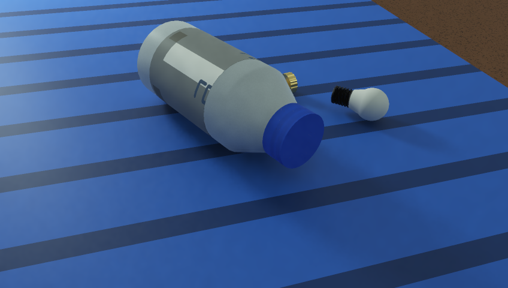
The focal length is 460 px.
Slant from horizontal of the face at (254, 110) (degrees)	52
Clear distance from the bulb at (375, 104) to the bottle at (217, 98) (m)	0.041
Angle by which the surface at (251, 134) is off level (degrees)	88
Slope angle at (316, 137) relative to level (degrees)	90
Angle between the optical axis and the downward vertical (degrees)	55
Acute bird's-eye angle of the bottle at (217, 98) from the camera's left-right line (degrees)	50
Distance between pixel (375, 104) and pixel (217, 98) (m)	0.101
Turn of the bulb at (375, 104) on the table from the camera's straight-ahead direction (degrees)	61
